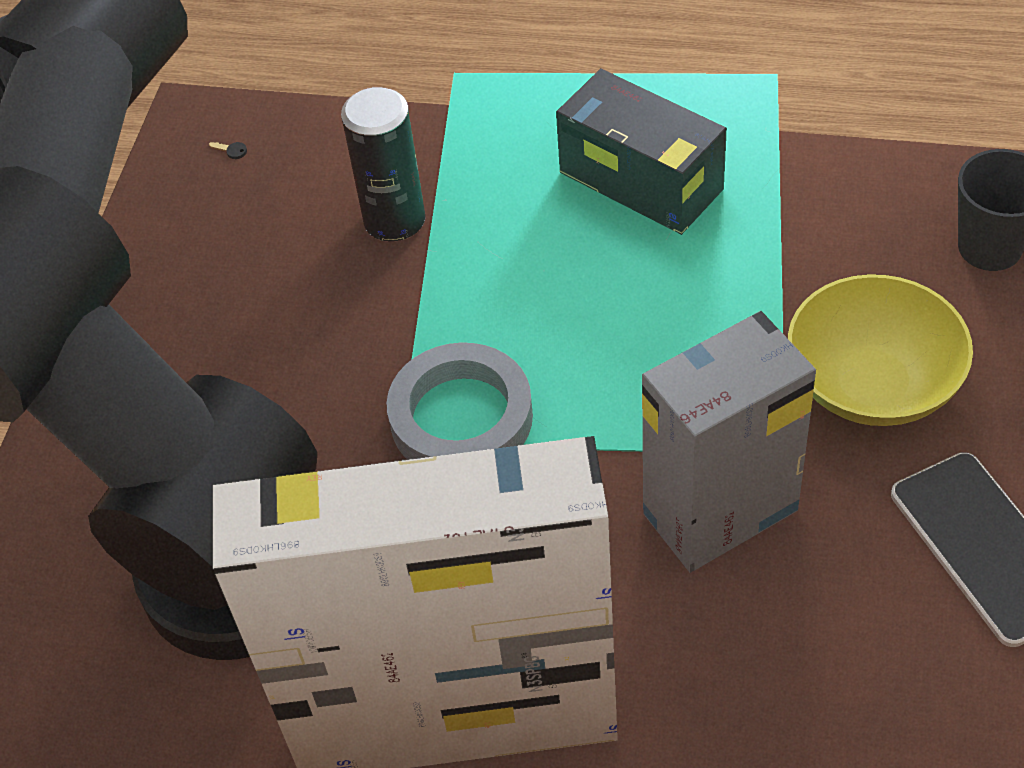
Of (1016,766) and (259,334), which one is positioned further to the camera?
(259,334)

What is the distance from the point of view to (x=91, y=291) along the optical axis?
1014 millimetres

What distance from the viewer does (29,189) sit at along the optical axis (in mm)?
1002

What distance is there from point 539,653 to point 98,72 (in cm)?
51.5

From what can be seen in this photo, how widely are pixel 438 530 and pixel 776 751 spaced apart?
0.345 meters

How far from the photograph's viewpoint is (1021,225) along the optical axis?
4.179 ft

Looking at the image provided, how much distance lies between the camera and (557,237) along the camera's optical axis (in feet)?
4.530

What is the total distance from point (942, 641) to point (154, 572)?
1.774 ft

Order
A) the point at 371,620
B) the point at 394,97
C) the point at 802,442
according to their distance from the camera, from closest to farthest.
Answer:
the point at 371,620, the point at 802,442, the point at 394,97

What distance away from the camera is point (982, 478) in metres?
1.203

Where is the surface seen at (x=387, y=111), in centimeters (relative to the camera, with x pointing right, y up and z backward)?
(-9.8, 21.4, -129.5)

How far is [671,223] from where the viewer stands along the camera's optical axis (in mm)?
1370

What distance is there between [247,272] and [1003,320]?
24.31 inches

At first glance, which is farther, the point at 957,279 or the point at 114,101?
the point at 957,279

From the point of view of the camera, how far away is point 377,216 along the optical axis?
1.364 m

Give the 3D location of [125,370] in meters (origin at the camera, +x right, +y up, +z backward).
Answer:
(-0.243, 0.008, -1.033)

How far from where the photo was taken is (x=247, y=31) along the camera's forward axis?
2.491 meters
